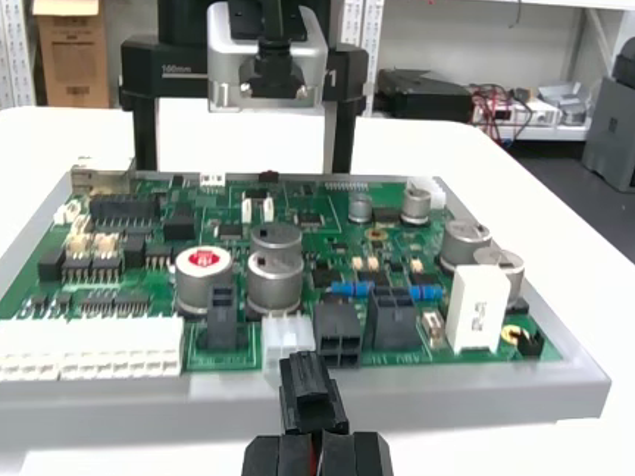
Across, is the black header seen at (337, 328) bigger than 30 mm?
no

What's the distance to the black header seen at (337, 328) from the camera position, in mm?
164 mm

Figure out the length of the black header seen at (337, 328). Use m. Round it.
0.02 m

